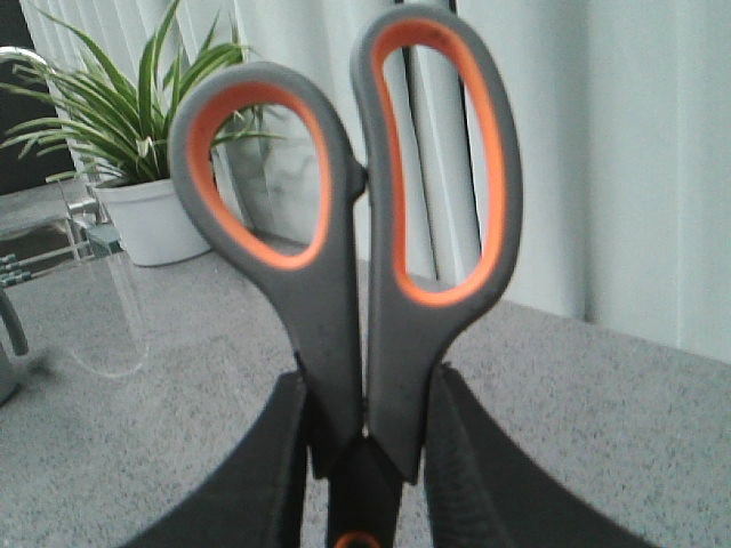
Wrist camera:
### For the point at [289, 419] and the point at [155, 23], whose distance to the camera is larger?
The point at [155, 23].

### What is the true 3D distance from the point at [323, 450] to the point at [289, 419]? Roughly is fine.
2cm.

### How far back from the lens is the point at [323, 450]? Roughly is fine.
11cm.

